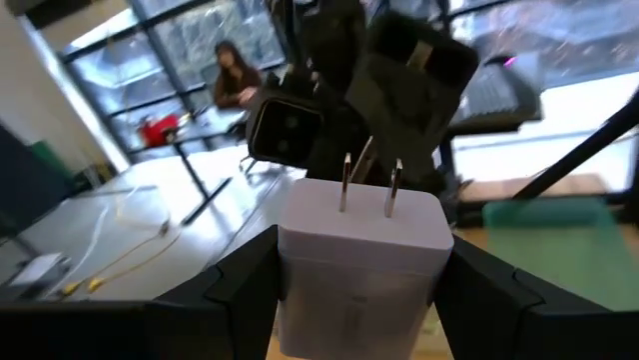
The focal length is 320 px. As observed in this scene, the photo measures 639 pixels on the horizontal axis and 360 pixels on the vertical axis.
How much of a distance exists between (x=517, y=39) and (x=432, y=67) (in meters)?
3.457

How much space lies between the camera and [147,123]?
2518mm

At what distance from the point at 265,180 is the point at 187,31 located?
187.7 centimetres

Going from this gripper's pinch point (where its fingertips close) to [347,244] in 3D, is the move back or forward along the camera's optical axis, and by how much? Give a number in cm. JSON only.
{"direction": "back", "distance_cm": 3.1}

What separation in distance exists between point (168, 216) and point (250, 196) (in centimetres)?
87.0

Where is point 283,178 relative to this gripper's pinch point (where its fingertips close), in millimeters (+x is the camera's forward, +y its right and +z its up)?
(3092, -400, 66)

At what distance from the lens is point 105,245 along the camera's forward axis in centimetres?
302.1

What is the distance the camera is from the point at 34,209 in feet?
13.144

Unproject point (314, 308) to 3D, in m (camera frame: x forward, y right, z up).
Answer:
(0.090, -0.002, -0.035)

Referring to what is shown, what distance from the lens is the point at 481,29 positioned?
2948 mm

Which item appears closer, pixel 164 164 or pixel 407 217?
pixel 407 217

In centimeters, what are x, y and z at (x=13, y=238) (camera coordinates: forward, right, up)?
(309.3, -298.6, -53.3)

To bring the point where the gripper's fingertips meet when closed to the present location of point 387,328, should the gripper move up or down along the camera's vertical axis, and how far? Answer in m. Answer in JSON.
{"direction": "down", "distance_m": 0.022}

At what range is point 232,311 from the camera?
2.40 inches

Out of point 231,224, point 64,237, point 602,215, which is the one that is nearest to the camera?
point 602,215

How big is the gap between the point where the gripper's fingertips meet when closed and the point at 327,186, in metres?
0.025

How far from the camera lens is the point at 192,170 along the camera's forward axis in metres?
3.119

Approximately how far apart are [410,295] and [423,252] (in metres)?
0.015

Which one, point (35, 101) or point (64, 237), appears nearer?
point (64, 237)

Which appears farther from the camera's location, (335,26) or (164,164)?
(164,164)

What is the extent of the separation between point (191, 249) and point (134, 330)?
2778mm

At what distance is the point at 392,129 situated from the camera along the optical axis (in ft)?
0.546

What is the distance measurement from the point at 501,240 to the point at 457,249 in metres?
0.646

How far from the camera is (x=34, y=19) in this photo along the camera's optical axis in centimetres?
381.7

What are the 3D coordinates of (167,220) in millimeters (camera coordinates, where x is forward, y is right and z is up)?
(3103, -1498, -358)

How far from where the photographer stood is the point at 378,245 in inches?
3.07

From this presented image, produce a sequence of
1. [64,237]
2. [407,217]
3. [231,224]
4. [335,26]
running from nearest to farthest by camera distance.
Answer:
[407,217] → [335,26] → [231,224] → [64,237]
